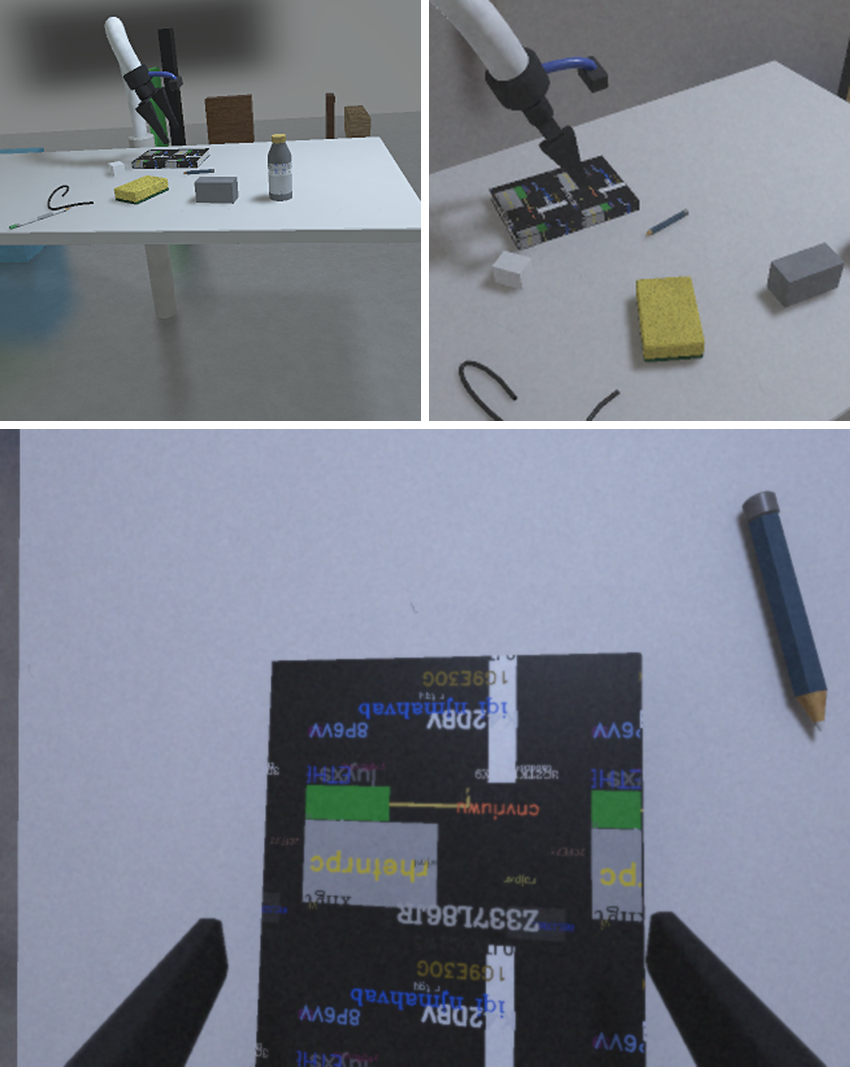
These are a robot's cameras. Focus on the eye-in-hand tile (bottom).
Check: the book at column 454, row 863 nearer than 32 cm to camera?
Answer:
yes
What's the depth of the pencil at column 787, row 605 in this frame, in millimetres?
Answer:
186
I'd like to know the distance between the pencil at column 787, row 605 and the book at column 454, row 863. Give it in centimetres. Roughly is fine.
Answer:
14
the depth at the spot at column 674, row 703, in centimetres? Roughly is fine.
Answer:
20
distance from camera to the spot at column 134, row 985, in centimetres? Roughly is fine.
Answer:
23
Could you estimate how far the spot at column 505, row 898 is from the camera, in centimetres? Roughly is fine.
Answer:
18
